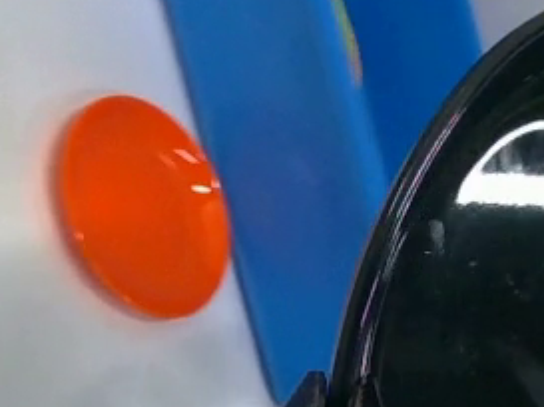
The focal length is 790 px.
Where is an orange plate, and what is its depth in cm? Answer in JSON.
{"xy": [138, 188], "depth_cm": 52.0}
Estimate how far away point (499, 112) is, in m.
0.166
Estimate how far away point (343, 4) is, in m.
0.864
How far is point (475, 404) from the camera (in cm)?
19.8
